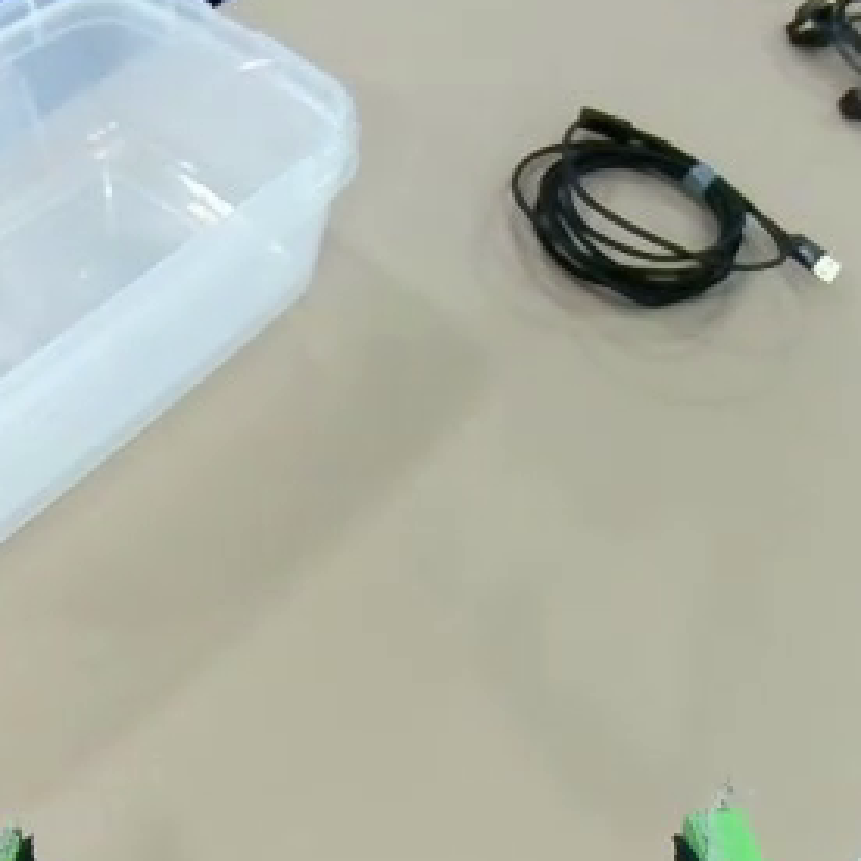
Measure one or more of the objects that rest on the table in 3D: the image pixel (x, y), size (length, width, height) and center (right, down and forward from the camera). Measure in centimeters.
1. black coiled cable: [597, 248], [16.4, 13.0, 1.8], [12.5, -11.6, 62.7] cm

